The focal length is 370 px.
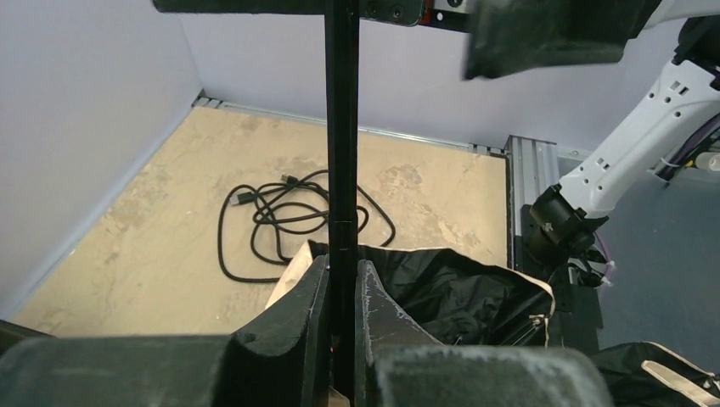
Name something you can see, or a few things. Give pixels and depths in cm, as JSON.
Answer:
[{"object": "umbrella shaft", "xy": [342, 127], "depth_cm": 10.0}]

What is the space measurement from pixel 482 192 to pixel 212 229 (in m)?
0.498

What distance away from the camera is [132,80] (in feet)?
2.210

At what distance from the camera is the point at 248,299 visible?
0.552 metres

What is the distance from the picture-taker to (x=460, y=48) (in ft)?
2.224

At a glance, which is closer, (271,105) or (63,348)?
(63,348)

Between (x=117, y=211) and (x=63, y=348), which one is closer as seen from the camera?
(x=63, y=348)

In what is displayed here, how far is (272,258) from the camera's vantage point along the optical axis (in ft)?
1.961

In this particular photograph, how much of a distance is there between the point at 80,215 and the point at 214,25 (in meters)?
0.452

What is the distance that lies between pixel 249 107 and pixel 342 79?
0.843 meters

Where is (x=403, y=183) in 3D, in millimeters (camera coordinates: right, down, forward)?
(75, -42, 711)

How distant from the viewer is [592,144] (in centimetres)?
76.7

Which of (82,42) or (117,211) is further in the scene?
(117,211)

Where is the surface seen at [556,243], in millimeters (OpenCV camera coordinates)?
(273, 55, 519)

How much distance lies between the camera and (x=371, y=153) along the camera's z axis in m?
0.759

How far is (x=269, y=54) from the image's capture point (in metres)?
0.781

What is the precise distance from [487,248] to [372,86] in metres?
0.412

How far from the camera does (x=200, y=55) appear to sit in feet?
2.713
